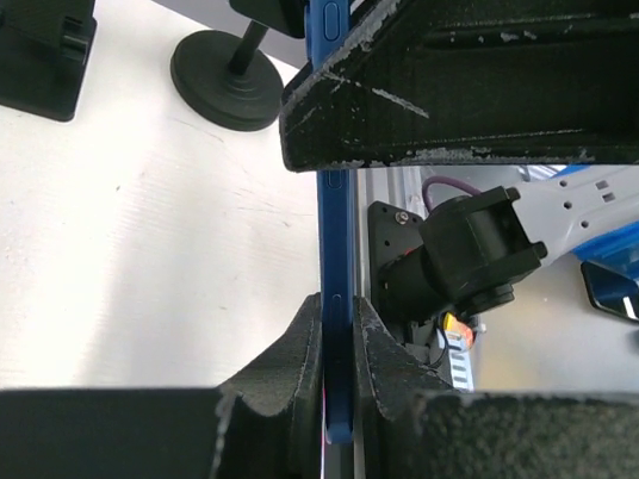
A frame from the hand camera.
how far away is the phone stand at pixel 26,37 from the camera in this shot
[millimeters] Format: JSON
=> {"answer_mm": 351}
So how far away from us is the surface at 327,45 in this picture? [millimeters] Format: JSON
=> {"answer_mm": 96}
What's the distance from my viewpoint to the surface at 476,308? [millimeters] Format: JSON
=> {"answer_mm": 349}
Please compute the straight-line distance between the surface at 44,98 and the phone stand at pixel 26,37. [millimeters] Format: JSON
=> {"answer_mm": 43}
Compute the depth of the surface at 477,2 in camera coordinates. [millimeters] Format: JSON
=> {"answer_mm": 85}
